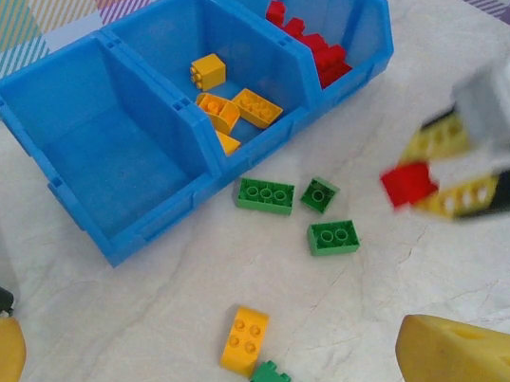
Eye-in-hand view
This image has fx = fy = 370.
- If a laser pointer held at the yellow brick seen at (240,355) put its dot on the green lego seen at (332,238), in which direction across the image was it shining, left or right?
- right
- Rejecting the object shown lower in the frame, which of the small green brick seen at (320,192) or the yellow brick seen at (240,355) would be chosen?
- the small green brick
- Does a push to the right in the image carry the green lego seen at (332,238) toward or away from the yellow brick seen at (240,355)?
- away from
